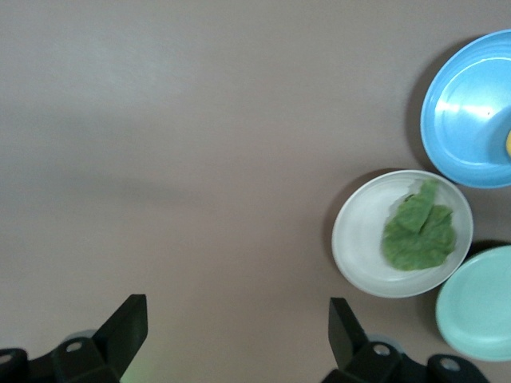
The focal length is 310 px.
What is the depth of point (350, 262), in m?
0.470
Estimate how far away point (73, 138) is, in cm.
45.6
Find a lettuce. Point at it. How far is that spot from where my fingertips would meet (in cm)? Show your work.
Where the fingertips would meet: pixel (238, 311), depth ≈ 16.4 cm
Lettuce: pixel (419, 235), depth ≈ 44.7 cm
Forward = object depth - fingertip depth = 44.7 - 16.4 = 28.3 cm
Right of the fingertips ≈ 24.5 cm
Down from the fingertips ≈ -0.3 cm
Straight-line distance = √(forward² + right² + down²) = √(28.3² + 24.5² + (-0.3)²) = 37.4 cm
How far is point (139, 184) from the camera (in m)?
0.469
